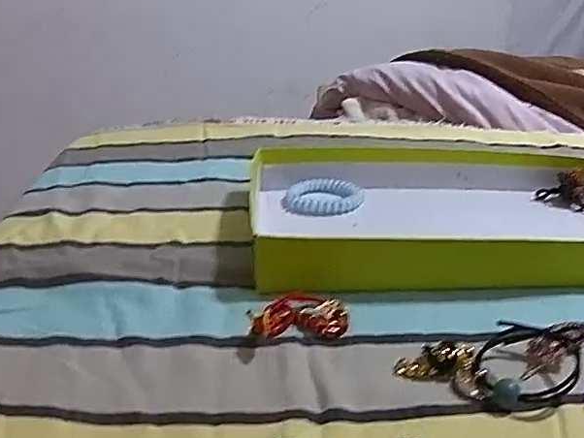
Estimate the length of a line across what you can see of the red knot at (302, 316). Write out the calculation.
Actual size ≈ 4.8 cm
Endpoints: (255, 315), (349, 318)
Apparent size = √((349 − 255)² + (318 − 315)²) = 94 px
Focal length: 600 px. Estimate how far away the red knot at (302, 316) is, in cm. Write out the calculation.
Depth = focal length × actual size / apparent size = 600 × 4.8 / 94 = 30.6 cm
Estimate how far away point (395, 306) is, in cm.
32.0
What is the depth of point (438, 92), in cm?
80.1
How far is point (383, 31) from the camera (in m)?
1.623
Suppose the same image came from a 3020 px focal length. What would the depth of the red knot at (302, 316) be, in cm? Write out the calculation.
Depth = focal length × actual size / apparent size = 3020 × 4.8 / 94 = 154.2 cm
